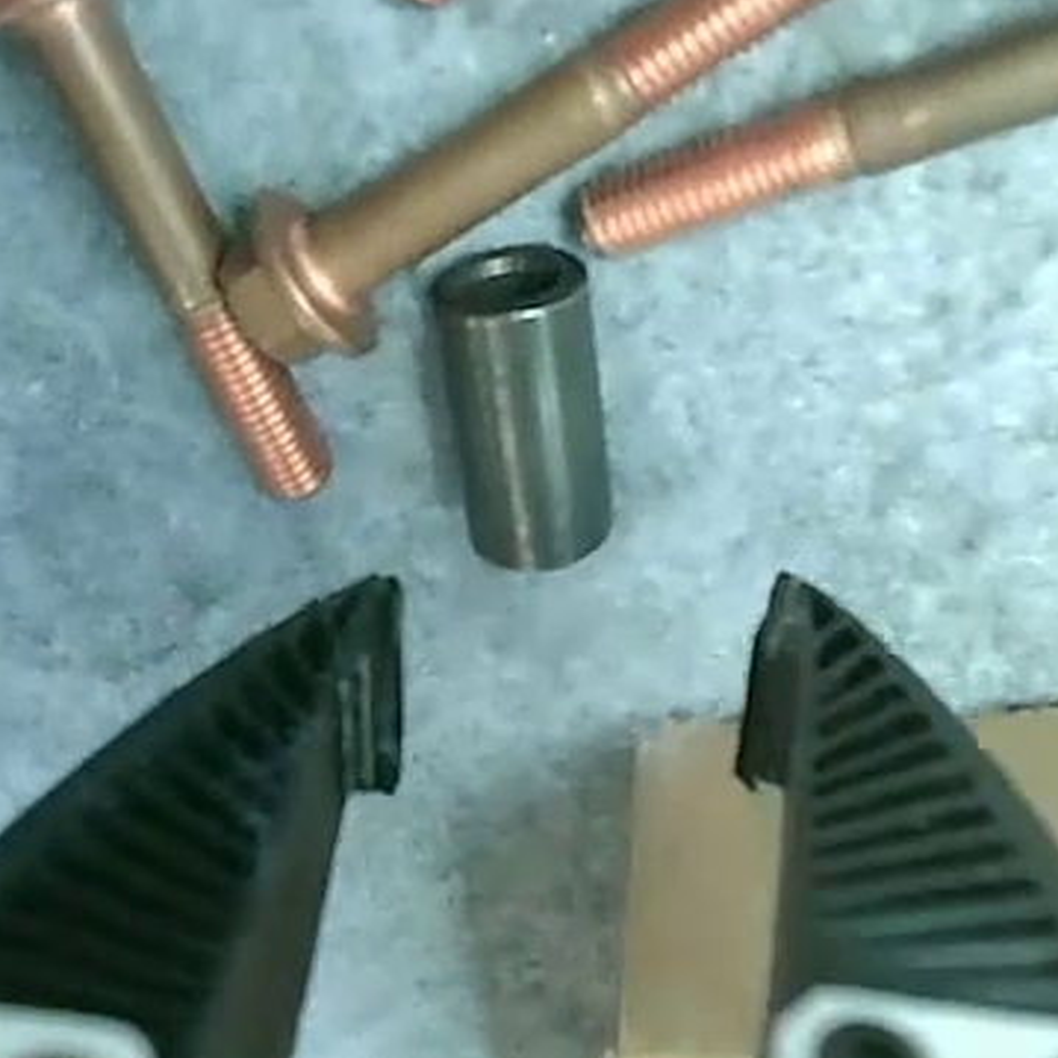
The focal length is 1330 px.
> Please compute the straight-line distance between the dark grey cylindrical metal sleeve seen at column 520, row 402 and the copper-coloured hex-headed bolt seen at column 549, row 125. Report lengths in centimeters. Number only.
3.0
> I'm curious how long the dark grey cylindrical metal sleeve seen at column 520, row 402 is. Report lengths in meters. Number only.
0.037
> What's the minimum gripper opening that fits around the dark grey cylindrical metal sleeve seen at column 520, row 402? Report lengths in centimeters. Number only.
1.7
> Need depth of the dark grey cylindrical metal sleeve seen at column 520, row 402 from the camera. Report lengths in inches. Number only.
5.7
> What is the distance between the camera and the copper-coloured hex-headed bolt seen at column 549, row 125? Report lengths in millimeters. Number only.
135
